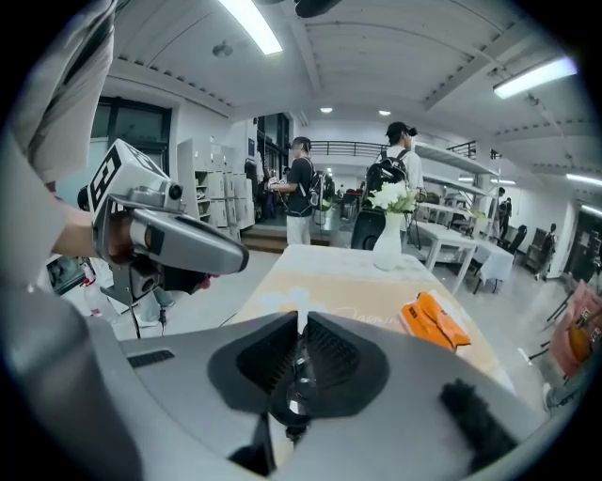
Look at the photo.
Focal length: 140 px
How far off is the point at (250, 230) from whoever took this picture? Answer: Its depth is about 2.869 meters.
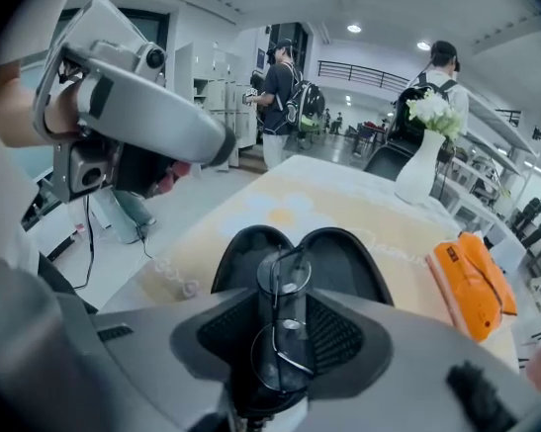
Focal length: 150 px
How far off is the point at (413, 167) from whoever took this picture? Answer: Its depth is about 0.284 meters.
